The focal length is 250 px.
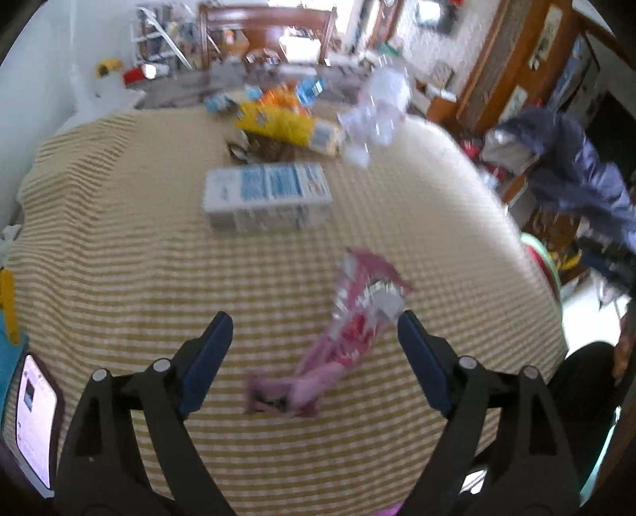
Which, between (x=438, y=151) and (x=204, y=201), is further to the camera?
(x=438, y=151)

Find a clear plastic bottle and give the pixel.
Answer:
(378, 107)

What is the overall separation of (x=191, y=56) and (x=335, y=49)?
13.278 feet

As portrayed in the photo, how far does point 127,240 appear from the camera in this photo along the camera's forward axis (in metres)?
0.191

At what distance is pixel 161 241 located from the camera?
198 millimetres

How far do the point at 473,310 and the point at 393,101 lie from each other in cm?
25.6

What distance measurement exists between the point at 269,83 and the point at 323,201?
40.5 cm

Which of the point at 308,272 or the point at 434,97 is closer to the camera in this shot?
the point at 308,272

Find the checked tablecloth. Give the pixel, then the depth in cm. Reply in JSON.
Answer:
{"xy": [119, 258], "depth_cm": 18.0}

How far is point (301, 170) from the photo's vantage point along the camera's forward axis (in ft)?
0.721

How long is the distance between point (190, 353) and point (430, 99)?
2.869 m

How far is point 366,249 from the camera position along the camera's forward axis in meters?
0.231

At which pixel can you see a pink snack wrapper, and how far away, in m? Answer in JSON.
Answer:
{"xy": [350, 318], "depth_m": 0.156}

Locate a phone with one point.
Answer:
[35, 413]

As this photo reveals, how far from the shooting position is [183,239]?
0.204 metres

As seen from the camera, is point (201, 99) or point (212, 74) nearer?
point (201, 99)

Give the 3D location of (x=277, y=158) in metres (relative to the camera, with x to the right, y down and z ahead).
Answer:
(-0.044, -0.101, 0.258)

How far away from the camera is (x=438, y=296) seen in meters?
0.215

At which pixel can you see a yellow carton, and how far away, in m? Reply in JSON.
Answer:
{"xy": [286, 127], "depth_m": 0.253}

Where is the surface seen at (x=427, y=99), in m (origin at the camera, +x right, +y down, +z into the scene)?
(1.198, -1.617, 2.084)

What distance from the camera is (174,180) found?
242 mm

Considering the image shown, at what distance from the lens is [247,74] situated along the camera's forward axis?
0.462 metres
